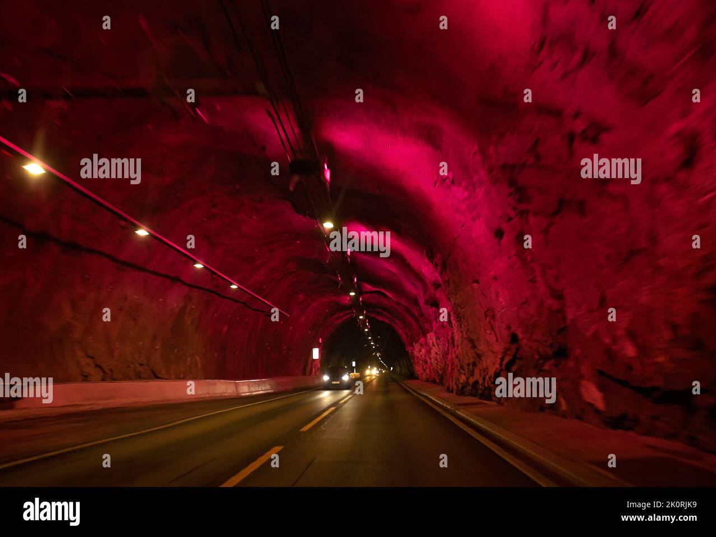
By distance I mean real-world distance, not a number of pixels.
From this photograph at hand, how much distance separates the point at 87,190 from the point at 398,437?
9510 millimetres

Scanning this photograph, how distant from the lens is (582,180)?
8.62 metres

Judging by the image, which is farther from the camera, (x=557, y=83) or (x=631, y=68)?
(x=557, y=83)

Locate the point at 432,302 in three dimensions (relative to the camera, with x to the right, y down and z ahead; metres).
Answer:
(3.89, 1.77, 25.02)

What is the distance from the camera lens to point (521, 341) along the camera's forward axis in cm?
1332

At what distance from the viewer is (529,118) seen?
29.3 feet

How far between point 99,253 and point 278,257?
11295mm

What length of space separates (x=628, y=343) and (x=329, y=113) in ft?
25.4

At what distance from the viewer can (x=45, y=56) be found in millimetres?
8860

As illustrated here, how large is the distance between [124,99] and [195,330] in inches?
543

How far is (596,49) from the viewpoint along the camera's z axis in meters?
6.74

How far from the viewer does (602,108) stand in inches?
287

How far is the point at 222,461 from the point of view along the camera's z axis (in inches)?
276

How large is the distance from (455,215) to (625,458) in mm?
8839

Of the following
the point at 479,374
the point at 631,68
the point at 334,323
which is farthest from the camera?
the point at 334,323

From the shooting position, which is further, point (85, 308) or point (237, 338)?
point (237, 338)

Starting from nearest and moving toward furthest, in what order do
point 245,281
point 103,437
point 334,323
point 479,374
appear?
point 103,437, point 479,374, point 245,281, point 334,323

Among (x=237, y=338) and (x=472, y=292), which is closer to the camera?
(x=472, y=292)

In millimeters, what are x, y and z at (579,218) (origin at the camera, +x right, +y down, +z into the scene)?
(4189, -940, 9076)

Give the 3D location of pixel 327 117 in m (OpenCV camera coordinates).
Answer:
(-0.73, -3.56, 11.31)

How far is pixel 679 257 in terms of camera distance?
667 cm

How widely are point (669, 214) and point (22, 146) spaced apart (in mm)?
12659

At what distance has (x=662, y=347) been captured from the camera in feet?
23.7
